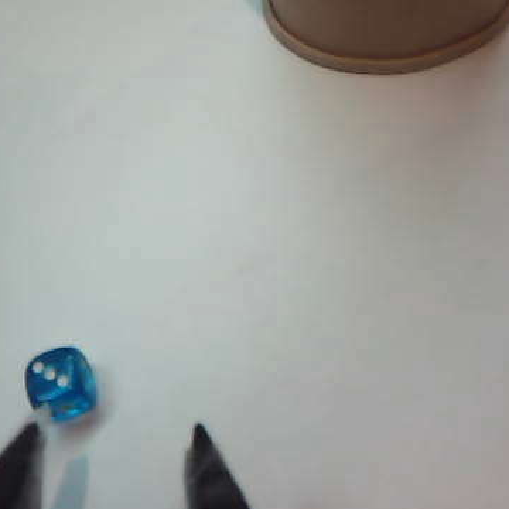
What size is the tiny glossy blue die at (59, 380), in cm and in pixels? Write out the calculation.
Physical span ≈ 1.5 cm
Edges: (49, 350), (73, 421)
Apparent span = √((73 − 49)² + (421 − 350)²) = 75 px
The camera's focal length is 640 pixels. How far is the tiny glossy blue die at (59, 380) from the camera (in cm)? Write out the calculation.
Distance from the camera = focal length × physical span / apparent span = 640 × 1.5 / 75 = 12.8 cm
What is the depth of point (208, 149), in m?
0.172
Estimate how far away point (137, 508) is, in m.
0.125
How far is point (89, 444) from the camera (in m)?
0.134
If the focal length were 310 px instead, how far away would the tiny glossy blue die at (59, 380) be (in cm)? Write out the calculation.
Distance from the camera = focal length × physical span / apparent span = 310 × 1.5 / 75 = 6.2 cm
